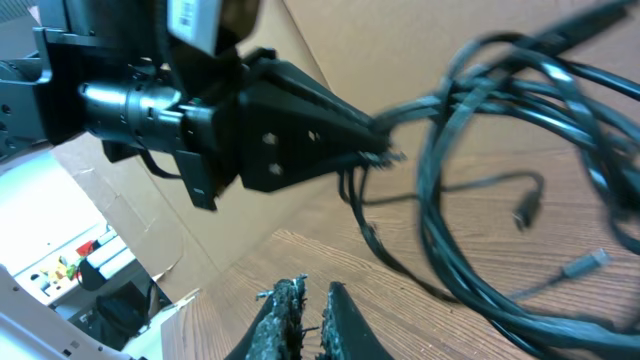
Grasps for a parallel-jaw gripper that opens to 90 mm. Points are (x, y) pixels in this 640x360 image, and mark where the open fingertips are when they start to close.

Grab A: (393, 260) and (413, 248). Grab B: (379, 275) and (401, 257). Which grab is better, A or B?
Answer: B

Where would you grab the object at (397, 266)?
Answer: [[380, 271], [398, 258]]

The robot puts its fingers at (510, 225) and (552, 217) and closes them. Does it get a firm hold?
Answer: Yes

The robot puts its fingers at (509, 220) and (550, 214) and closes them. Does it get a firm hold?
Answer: Yes

